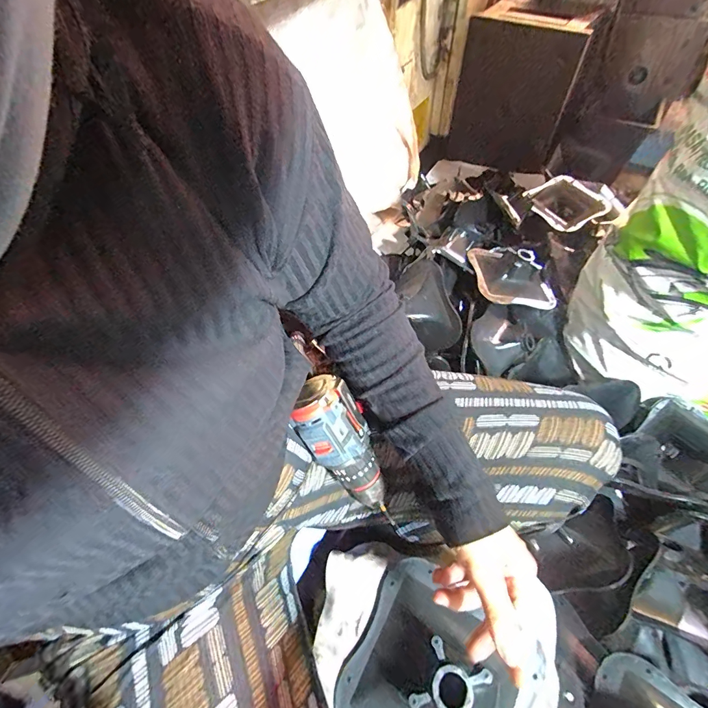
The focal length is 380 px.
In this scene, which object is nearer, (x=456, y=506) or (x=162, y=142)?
(x=162, y=142)

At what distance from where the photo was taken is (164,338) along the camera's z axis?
17.7 centimetres

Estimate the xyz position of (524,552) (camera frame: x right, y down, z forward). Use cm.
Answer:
(14.0, 16.3, 31.4)

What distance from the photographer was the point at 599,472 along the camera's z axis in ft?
1.266

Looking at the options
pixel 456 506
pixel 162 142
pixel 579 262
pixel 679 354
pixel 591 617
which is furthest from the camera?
pixel 579 262

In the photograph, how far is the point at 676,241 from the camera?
58.1 cm

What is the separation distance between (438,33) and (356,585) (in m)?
1.587

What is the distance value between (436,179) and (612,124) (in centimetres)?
60.1

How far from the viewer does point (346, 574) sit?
47.7 cm

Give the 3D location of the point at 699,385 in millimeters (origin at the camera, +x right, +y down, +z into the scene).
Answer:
(626, 57, 692)

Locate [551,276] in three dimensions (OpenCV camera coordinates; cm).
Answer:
(50.0, -19.7, 97.0)

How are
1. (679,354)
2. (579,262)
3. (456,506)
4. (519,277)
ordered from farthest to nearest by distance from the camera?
(579,262), (519,277), (679,354), (456,506)

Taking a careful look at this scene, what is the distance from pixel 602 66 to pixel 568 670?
5.824 ft

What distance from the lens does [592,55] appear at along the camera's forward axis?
1351 mm

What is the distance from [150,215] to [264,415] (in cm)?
17.9

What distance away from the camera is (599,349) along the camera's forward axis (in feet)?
2.584

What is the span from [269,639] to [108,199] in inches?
15.51

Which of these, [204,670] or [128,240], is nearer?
[128,240]

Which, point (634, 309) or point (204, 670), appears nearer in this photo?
point (204, 670)

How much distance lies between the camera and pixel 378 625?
1.460 feet

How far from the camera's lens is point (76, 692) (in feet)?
1.052

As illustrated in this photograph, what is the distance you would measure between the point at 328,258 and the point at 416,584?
407 millimetres

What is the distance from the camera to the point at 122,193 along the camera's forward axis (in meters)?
0.149
